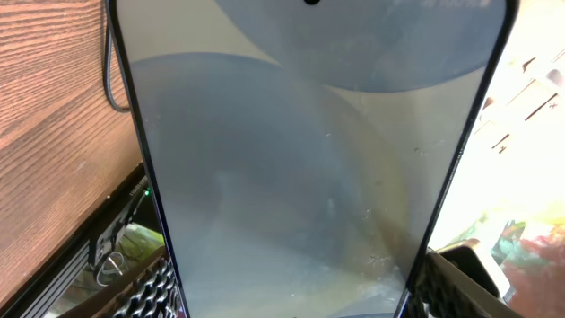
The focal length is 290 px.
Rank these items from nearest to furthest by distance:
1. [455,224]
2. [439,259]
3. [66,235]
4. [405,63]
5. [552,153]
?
1. [405,63]
2. [439,259]
3. [66,235]
4. [552,153]
5. [455,224]

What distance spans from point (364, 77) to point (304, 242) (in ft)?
0.162

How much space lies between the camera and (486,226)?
42.92 inches

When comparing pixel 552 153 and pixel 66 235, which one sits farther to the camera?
pixel 552 153

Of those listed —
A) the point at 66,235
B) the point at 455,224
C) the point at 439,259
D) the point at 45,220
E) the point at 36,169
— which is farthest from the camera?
the point at 455,224

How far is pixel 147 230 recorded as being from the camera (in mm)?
420

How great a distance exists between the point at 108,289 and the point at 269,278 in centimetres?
4.6

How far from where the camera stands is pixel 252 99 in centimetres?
6.6

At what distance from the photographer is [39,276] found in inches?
12.12

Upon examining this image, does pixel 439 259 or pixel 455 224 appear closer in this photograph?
pixel 439 259

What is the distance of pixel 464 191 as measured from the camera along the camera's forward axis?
1.013m

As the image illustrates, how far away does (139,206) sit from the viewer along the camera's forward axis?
1.360 ft

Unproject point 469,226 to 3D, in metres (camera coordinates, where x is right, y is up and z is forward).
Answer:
(0.713, -0.258, 1.101)

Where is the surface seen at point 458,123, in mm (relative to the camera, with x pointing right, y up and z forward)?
(41, 8, 67)

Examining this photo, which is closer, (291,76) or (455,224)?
(291,76)

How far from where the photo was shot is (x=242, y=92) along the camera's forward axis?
0.215 feet

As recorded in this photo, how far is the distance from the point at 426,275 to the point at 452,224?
1203 mm

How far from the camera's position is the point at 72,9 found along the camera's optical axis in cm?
19.1

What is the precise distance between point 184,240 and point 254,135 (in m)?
0.040

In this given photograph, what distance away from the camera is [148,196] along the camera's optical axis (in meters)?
0.426

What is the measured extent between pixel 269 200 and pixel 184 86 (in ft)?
0.119

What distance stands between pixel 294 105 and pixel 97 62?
9.67 inches

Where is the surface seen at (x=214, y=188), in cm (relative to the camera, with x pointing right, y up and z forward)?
(-1.8, -0.8, 7.7)
